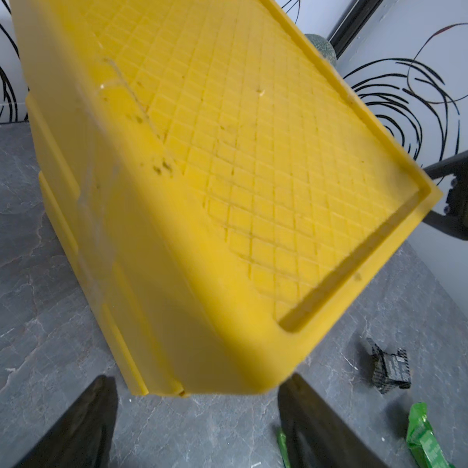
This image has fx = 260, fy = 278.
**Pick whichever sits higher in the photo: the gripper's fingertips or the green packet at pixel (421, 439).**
The gripper's fingertips are higher in the photo.

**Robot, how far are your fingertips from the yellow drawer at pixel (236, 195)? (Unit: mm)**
Roughly 68 mm.

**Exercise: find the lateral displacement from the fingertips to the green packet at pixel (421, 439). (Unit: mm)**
Should be 288 mm right.

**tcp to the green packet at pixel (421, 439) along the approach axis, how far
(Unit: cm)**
12.5 cm.

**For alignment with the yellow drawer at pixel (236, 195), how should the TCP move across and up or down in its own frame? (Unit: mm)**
The gripper should go 16 mm right and 55 mm up.

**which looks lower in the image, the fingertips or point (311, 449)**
In the image, point (311, 449) appears lower than the fingertips.

